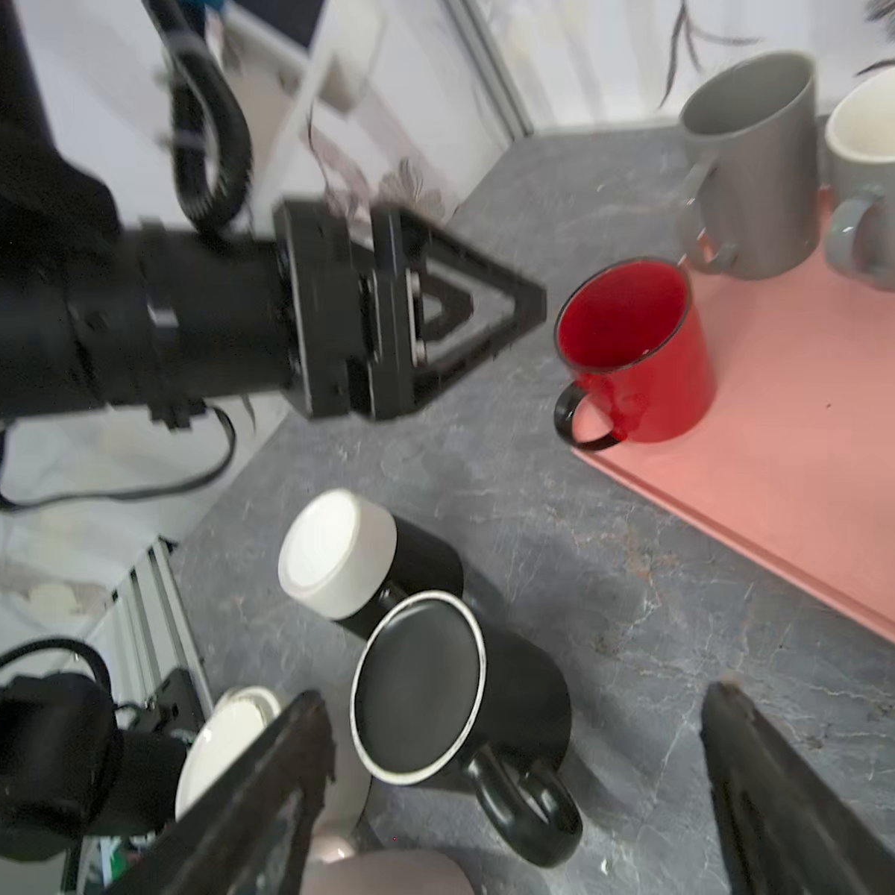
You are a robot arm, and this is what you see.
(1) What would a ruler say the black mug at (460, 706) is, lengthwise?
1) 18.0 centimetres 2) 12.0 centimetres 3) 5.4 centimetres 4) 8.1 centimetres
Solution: 2) 12.0 centimetres
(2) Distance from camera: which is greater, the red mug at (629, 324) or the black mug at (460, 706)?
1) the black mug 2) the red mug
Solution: 2) the red mug
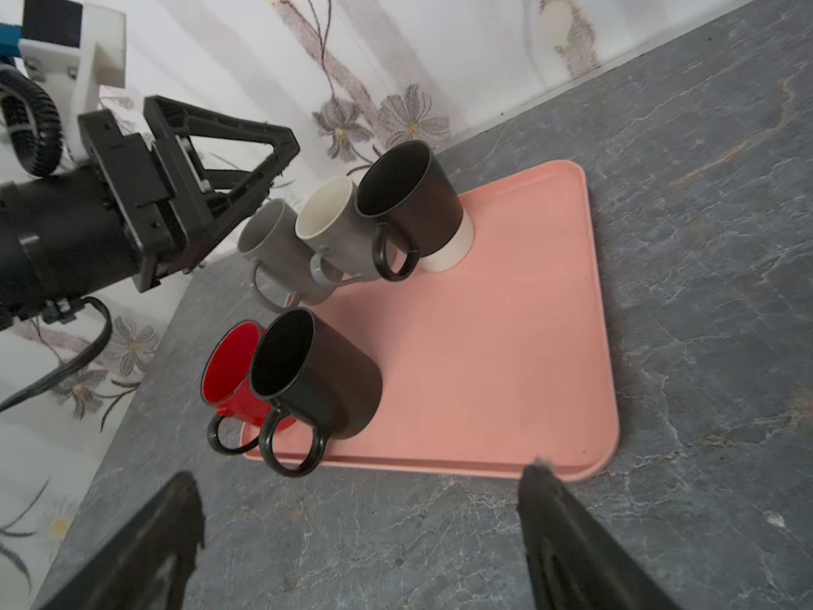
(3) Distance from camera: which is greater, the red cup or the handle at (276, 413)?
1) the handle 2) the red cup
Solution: 2) the red cup
